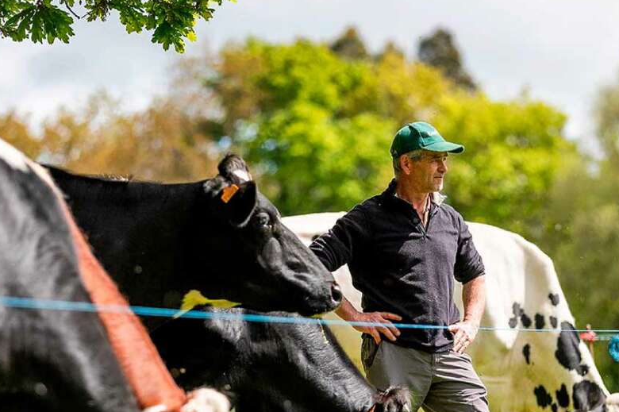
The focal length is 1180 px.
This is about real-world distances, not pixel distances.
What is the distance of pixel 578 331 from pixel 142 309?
5.19 meters

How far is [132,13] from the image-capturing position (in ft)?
29.8

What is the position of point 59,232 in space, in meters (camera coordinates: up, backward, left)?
(-0.10, -4.28, 0.91)

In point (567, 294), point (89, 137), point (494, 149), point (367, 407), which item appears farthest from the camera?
point (494, 149)

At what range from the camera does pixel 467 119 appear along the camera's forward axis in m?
48.4

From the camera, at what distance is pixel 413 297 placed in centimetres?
700

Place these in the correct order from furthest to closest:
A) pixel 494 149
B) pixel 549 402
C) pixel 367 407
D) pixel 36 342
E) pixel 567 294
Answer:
pixel 494 149, pixel 567 294, pixel 549 402, pixel 367 407, pixel 36 342

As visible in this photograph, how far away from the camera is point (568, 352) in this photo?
1050 centimetres

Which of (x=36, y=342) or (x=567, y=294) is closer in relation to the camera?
(x=36, y=342)

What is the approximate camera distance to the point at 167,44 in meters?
9.08

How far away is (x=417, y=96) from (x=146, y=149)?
49.2ft

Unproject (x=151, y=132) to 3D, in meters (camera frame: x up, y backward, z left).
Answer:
(2.66, -42.92, 5.74)

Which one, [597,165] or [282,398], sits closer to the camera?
[282,398]

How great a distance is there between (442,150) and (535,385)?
4.29 m

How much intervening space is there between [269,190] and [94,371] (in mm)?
44672

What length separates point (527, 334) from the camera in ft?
35.1

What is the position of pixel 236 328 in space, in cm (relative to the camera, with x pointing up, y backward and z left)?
(-78, -756, 47)

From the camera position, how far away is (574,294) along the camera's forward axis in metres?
31.8

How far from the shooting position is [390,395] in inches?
270

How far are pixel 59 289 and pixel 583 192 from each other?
34079mm

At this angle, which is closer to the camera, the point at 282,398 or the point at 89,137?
the point at 282,398

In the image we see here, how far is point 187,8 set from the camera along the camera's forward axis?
9.03m

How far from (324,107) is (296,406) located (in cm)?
4513
